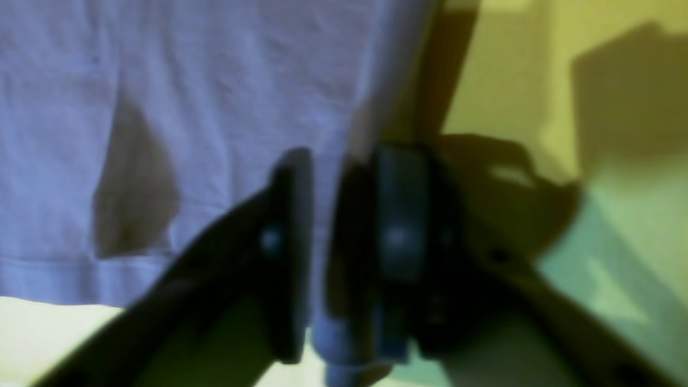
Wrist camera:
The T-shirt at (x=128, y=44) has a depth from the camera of 165 millimeters.
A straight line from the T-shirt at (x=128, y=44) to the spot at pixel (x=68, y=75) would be 34 millimeters long.
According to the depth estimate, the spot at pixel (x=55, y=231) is 209 millimeters from the camera.
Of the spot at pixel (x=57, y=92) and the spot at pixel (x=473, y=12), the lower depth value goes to the spot at pixel (x=473, y=12).
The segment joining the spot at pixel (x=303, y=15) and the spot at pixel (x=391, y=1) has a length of 28 millimeters.
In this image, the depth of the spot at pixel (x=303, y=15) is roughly 139 millimeters.
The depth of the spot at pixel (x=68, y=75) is 182 millimeters.
